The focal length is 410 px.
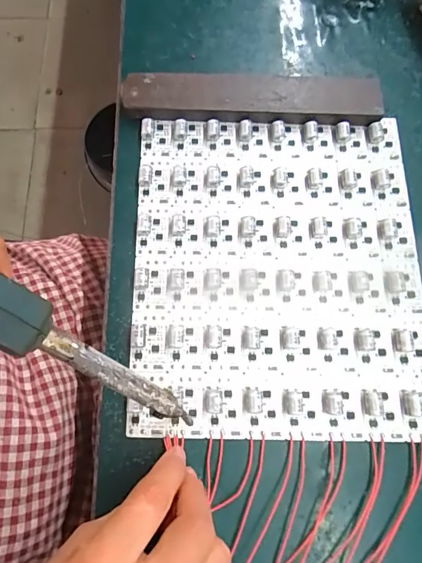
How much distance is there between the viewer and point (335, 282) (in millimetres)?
296

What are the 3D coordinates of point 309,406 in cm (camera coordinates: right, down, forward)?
(6.3, 8.0, 27.7)

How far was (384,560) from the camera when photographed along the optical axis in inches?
10.35

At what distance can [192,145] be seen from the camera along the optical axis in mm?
311

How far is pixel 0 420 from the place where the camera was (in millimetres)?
288

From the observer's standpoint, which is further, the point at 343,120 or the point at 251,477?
the point at 343,120

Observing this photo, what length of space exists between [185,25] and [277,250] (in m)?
0.213

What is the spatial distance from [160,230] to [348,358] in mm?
157

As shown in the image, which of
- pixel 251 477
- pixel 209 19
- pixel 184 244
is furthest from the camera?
pixel 209 19

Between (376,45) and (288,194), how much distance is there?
162mm

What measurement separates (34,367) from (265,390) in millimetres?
182

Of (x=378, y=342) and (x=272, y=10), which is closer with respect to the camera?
(x=378, y=342)

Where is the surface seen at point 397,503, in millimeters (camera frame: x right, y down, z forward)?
(114, 136, 270)

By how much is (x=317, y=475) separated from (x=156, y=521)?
112 millimetres

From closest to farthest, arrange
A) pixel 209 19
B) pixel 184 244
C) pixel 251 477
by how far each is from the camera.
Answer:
pixel 251 477
pixel 184 244
pixel 209 19

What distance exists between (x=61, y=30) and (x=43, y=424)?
1379 mm

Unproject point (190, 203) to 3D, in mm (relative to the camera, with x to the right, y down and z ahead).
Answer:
(-16, -59, 302)

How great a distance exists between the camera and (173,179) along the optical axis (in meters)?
0.299

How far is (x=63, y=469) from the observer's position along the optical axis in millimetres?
320

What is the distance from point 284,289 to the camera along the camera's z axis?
11.26 inches

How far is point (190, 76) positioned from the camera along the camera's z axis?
31.0cm

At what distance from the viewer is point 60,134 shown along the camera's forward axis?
1071 mm

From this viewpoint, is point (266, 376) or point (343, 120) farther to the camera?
point (343, 120)
